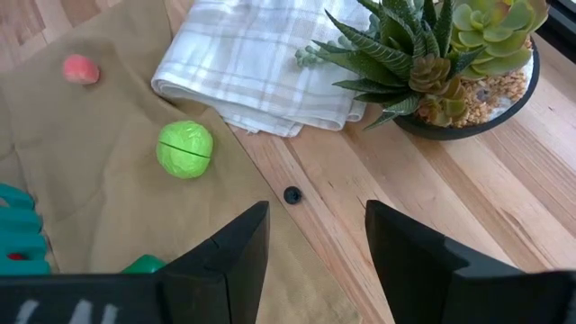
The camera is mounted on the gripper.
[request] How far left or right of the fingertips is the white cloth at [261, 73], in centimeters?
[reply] left by 3.9 centimeters
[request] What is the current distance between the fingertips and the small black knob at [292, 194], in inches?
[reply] 5.7 inches
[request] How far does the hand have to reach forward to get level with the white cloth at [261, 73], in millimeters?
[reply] 187 millimeters
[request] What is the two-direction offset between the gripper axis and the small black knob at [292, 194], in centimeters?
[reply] left by 1.1 centimeters and down by 5.9 centimeters
